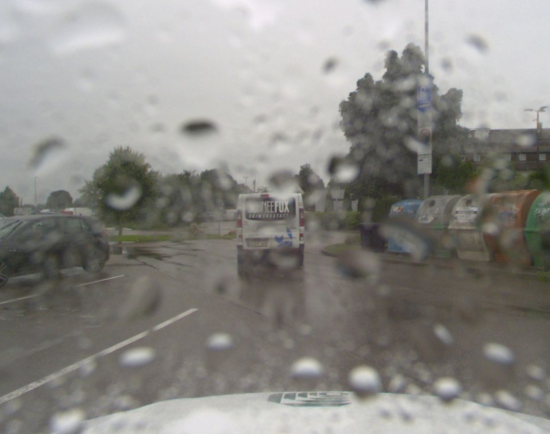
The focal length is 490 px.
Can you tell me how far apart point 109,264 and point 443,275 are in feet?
27.0

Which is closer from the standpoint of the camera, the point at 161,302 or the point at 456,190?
the point at 161,302

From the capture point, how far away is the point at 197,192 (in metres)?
56.6

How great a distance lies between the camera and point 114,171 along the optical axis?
98.9ft

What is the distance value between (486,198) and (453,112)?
7364 millimetres

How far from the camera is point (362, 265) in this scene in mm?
12642

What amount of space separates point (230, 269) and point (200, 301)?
4750 millimetres

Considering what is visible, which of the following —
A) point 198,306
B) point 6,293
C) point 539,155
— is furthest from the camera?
point 539,155

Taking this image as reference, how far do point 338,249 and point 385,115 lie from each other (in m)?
6.59

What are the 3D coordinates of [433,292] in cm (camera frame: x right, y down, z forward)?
(277, 129, 846)

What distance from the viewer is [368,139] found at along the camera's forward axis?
17.6 meters

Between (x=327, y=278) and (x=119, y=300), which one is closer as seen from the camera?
(x=119, y=300)

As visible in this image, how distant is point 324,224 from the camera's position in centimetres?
4676

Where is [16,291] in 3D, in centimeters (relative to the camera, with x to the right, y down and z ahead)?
(-506, 144, 1010)

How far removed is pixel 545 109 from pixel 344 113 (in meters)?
29.8

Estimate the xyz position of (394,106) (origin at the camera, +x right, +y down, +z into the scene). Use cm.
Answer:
(440, -395, 1756)

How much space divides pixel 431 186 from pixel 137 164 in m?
18.0

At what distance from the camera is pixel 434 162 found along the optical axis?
15.0m

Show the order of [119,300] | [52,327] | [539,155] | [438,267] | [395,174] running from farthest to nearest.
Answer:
1. [539,155]
2. [395,174]
3. [438,267]
4. [119,300]
5. [52,327]

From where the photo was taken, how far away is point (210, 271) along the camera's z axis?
12.3 meters

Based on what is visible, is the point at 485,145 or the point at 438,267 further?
the point at 485,145

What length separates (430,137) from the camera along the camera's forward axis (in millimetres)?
15439

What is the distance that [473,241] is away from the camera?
1210 cm
